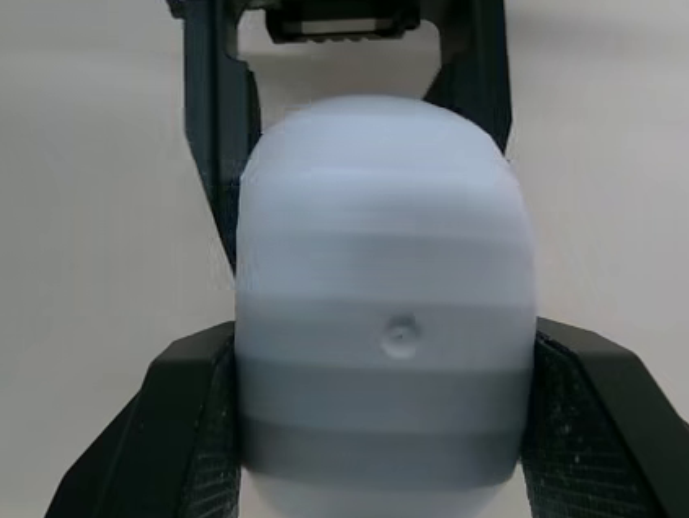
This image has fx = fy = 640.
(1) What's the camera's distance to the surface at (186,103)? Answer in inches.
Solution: about 5.6 in
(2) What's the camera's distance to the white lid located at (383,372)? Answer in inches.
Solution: about 3.2 in
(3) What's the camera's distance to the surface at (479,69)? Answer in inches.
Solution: about 5.6 in
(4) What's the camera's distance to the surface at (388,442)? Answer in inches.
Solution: about 3.2 in
